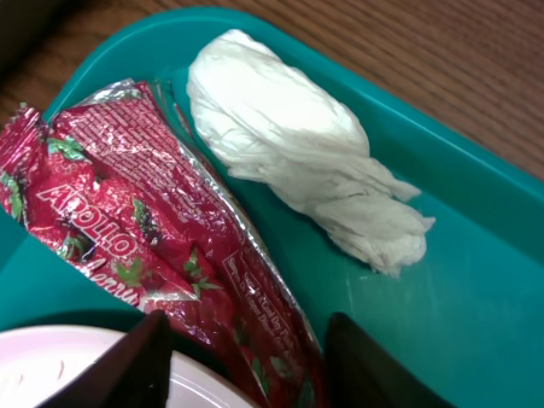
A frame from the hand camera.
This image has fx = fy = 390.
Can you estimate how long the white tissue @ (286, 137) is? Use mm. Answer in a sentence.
The longest measurement of the white tissue @ (286, 137) is around 84 mm.
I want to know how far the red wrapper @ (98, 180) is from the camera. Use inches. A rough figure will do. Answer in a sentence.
The distance from the camera to the red wrapper @ (98, 180) is 5 in.
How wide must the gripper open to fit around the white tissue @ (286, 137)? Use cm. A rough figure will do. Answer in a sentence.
A grasp on the white tissue @ (286, 137) requires a jaw opening of about 3 cm.
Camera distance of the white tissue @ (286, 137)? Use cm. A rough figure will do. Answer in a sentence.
From the viewpoint of this photo, the white tissue @ (286, 137) is 11 cm away.
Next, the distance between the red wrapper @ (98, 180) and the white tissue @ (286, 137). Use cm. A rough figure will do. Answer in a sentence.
The actual distance between the red wrapper @ (98, 180) and the white tissue @ (286, 137) is close to 6 cm.
